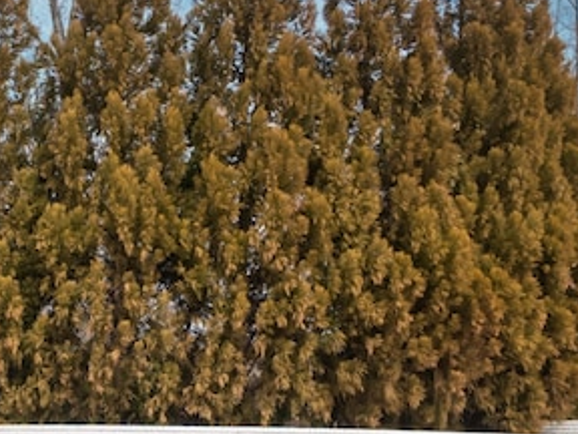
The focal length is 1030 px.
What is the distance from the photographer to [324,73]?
17494 millimetres

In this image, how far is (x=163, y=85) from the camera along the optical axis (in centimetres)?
1565

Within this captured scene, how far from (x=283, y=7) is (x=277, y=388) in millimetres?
6133

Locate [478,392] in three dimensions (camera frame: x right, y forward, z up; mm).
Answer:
(2876, 16178, -2695)

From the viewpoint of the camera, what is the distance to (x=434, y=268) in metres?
15.4

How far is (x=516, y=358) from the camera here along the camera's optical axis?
16.2 metres

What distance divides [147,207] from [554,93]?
845cm

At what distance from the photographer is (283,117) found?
15934 millimetres

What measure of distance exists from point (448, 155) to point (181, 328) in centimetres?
509

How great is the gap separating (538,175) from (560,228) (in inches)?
41.9

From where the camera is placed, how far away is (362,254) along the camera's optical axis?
15.1 metres

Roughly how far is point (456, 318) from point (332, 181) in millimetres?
2690

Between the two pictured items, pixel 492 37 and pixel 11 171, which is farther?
pixel 492 37

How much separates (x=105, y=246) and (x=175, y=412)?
8.58 feet

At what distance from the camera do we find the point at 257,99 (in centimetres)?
1588

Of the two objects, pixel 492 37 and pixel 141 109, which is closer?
pixel 141 109

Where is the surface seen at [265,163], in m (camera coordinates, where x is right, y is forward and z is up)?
(-0.34, 15.10, 0.76)

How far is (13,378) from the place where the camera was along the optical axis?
47.1 ft

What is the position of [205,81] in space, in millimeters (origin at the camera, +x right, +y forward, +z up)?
(-1291, 16074, 2085)

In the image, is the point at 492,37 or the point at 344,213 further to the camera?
the point at 492,37

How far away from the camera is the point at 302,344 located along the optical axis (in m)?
14.8
